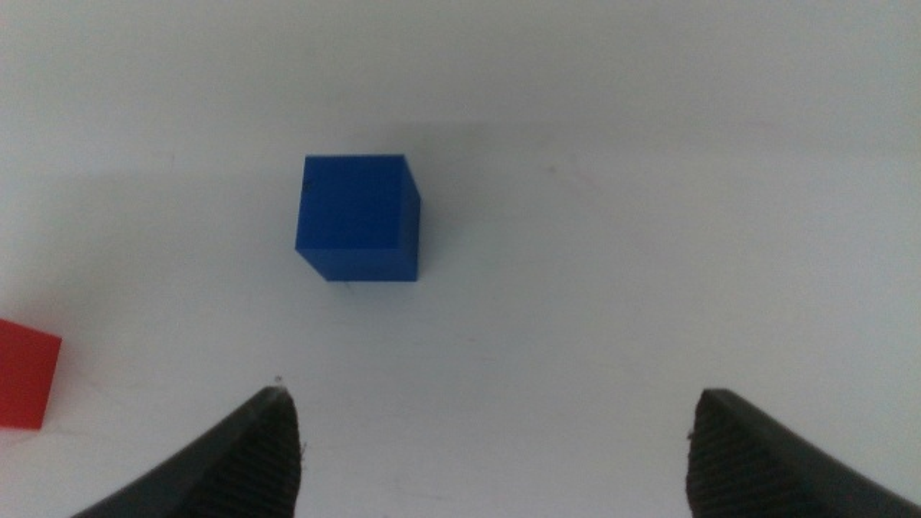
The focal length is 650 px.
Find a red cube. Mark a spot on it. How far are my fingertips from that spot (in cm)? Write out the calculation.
Where the fingertips would meet: at (491, 437), depth ≈ 11.9 cm
Red cube: at (26, 374), depth ≈ 32.8 cm
Ahead = object depth - fingertip depth = 32.8 - 11.9 = 20.9 cm
Right of the fingertips ≈ -22.1 cm
Down from the fingertips ≈ 2.5 cm
Distance = √(ahead² + right² + down²) = √(20.9² + (-22.1)² + 2.5²) = 30.5 cm
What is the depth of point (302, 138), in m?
0.382
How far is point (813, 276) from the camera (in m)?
0.321
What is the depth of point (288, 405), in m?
0.111
